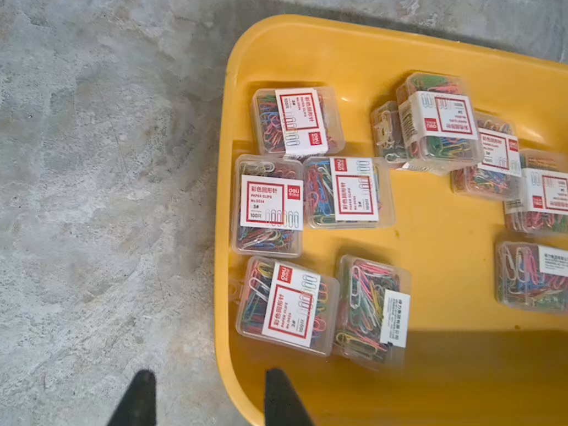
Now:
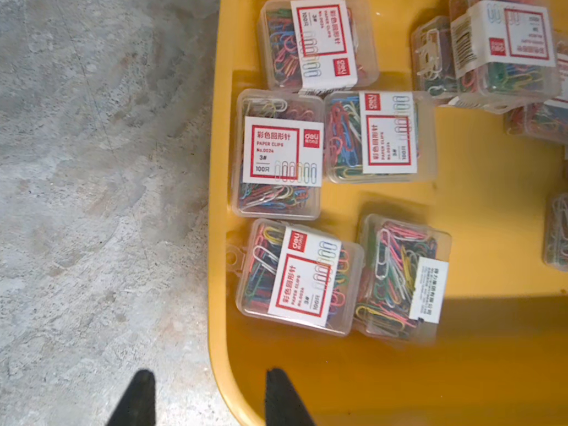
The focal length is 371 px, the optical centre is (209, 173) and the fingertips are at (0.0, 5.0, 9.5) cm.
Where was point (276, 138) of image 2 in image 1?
[265, 191]
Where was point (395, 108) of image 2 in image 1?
[358, 169]
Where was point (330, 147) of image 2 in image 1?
[309, 200]
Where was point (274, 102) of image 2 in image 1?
[264, 164]
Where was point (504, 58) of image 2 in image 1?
[437, 133]
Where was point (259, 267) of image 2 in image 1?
[254, 296]
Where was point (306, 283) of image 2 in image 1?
[293, 309]
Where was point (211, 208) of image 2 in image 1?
[216, 247]
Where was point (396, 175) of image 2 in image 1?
[362, 222]
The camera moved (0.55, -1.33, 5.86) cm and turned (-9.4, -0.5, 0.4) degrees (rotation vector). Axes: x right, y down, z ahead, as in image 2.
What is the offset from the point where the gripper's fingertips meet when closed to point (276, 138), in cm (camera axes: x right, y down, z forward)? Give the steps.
Match in image 1: (265, 191)
Lens distortion: small
Without the rotation = (265, 191) rotated by (9.4, 0.5, -0.4) degrees = (269, 130)
Disparity in y = 130 − 138 = -8 px, too small to triangulate
Depth ≈ 21.5 cm
Right of the camera = (x − centre x) × depth / focal length = (276 − 209) × 21.5 / 371 = 3.9 cm
Down from the camera = (y − centre y) × depth / focal length = (138 − 173) × 21.5 / 371 = -2.0 cm
From the fingertips = (right, down, depth) − fingertips = (3.9, -2.0, 21.5) − (0.0, 5.0, 9.5) = (3.9, -7.0, 12.0) cm
Between the fingers? no
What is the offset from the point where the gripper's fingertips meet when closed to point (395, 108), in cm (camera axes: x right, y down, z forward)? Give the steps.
Match in image 1: (358, 169)
Lens distortion: small
Without the rotation = (358, 169) rotated by (9.4, 0.5, -0.4) degrees = (364, 106)
Disparity in x = 364 − 395 = -31 px
Pixels from centre = 364 − 209 = 155 px
Depth = (focal length × move right − pixels from centre × move ahead) / disparity = (371 × 0.55 − 155 × 5.86) / (-31) = (204.05 − 908.3) / (-31) = -704.25 / (-31) = 22.7 cm
Right of the camera ≈ 11.4 cm
Down from the camera ≈ -3.7 cm
From the fingertips = (right, down, depth) − fingertips = (11.4, -3.7, 22.7) − (0.0, 5.0, 9.5) = (11.4, -8.7, 13.2) cm
Between the fingers? no
